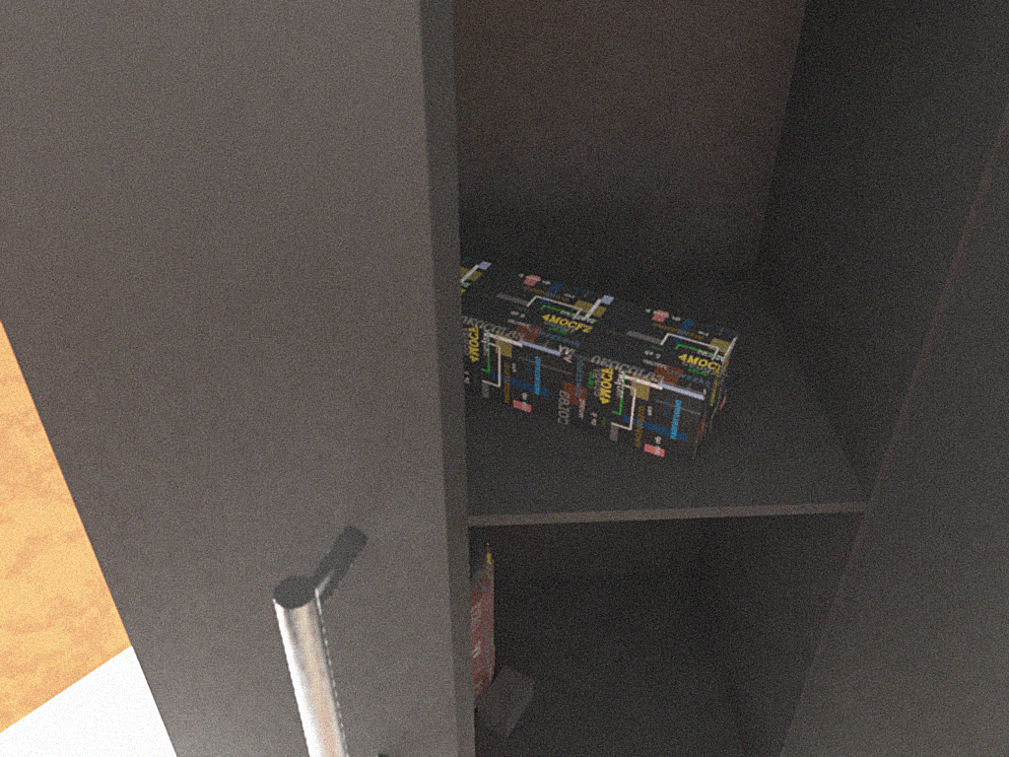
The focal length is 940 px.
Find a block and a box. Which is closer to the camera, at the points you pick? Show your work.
Block: pixel (505, 701), depth ≈ 53.9 cm
Box: pixel (593, 360), depth ≈ 36.5 cm
Depths: 36.5 < 53.9
Closer: box
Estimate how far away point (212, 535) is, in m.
0.296
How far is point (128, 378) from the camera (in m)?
0.263
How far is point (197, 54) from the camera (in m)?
0.189
